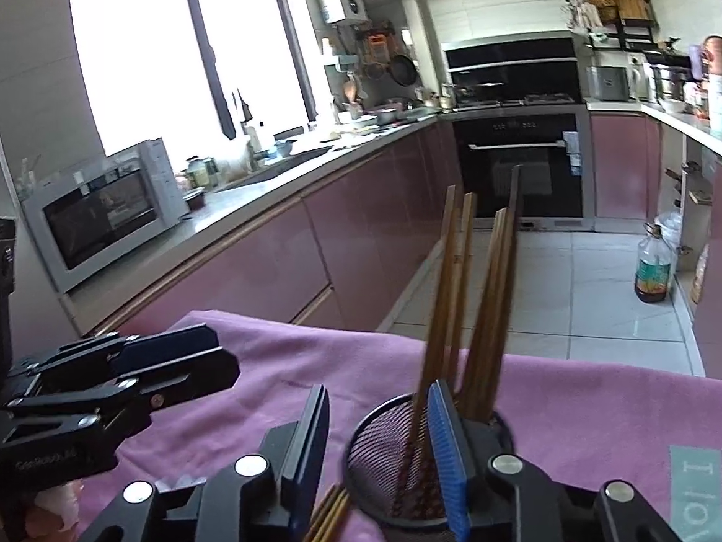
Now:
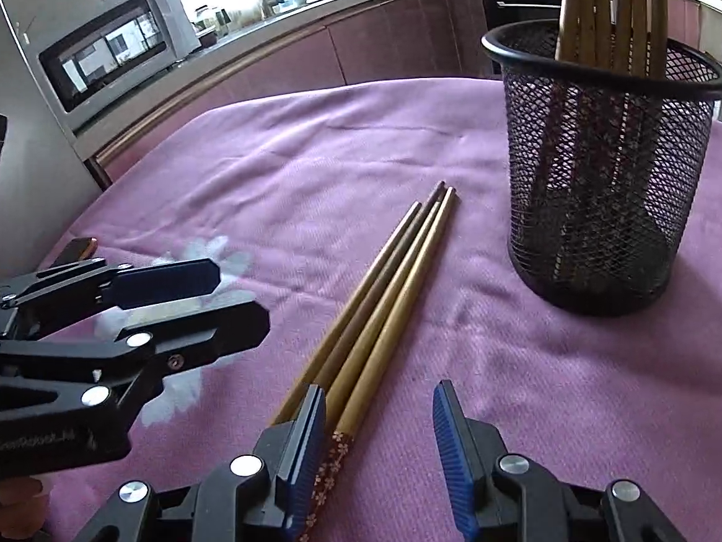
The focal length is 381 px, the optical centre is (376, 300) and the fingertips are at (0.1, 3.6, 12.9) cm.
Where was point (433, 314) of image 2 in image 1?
out of view
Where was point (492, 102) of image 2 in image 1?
[405, 369]
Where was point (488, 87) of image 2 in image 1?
[408, 351]
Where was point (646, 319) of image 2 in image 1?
out of view
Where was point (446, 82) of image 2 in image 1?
[377, 339]
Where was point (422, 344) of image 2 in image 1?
out of view
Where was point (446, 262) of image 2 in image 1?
[344, 534]
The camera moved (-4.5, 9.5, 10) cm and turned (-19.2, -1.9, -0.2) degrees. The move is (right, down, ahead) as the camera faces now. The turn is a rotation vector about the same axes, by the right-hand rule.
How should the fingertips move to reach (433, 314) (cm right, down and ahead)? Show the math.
Same point in image 1: out of view, so can't triangulate
Depth by eye ≈ 14.9 cm
Right of the camera = (x − centre x) × depth / focal length = (433 − 376) × 14.9 / 381 = 2.2 cm
Down from the camera = (y − centre y) × depth / focal length = (314 − 300) × 14.9 / 381 = 0.5 cm
Offset = (right, down, depth) − fingertips = (2.2, 0.5, 14.9) − (0.1, 3.6, 12.9) = (2.1, -3.1, 2.0) cm
If I closed now, would that point be between the fingertips? no
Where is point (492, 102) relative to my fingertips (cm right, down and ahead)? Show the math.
Same point in image 1: (405, 369)
Lens distortion: too large to triangulate
Depth by eye ≈ 24.5 cm
Right of the camera ≈ 8.6 cm
Down from the camera ≈ -14.7 cm
Offset = (right, down, depth) − fingertips = (8.6, -14.7, 24.5) − (0.1, 3.6, 12.9) = (8.5, -18.3, 11.6) cm
If I closed now, would that point be between the fingertips? no
